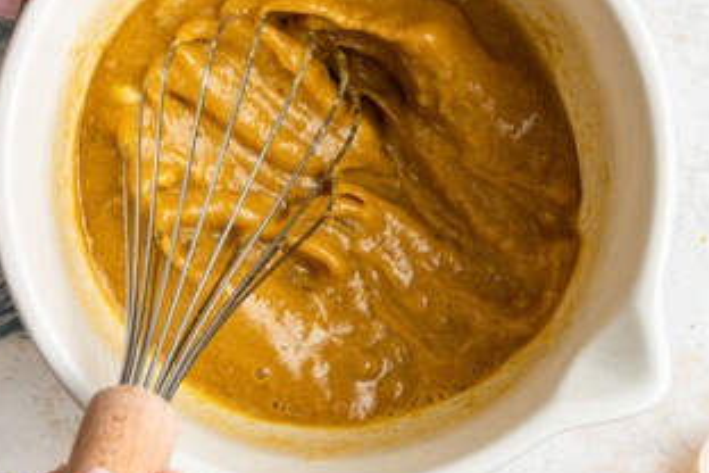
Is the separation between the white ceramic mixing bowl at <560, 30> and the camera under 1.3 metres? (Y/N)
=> Y.
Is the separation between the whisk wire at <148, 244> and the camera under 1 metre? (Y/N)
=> Y.
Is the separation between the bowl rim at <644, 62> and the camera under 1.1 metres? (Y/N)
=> Y.
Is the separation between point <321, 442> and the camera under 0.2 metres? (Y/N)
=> N.
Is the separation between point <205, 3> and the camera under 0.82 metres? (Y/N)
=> Y.
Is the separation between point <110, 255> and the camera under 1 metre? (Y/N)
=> Y.
